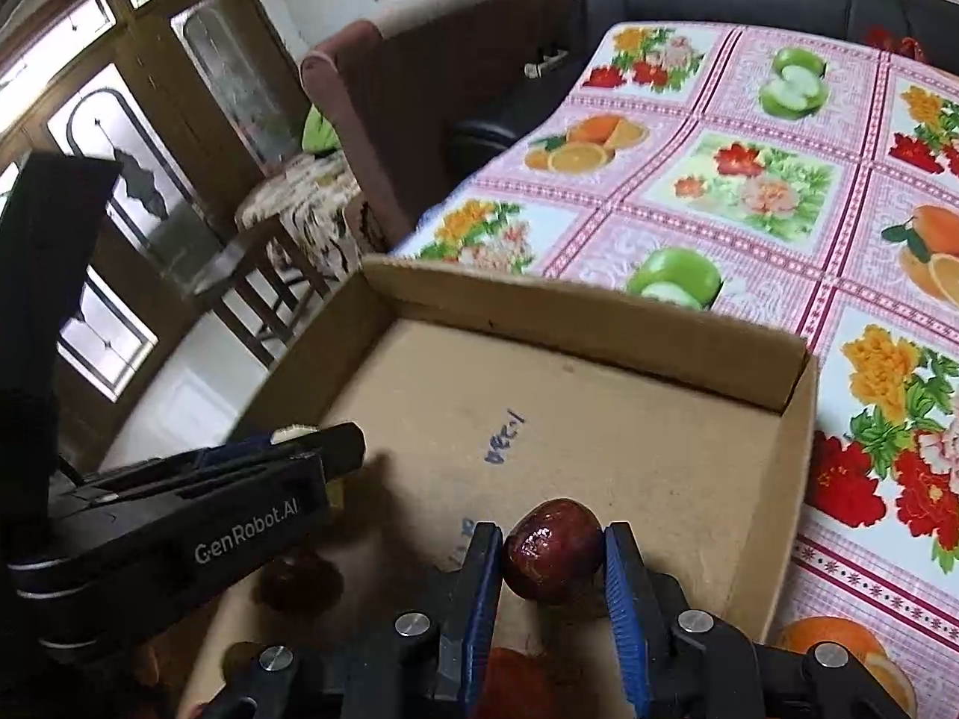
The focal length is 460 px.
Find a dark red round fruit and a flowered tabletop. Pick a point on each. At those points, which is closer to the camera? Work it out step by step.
Dark red round fruit: at (554, 560), depth: about 10.7 cm
Flowered tabletop: at (911, 368), depth: about 14.4 cm
Compare the depths: 10.7 < 14.4
Answer: dark red round fruit
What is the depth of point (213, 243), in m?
2.17
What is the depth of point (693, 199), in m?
0.22
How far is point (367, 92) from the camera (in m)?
0.85
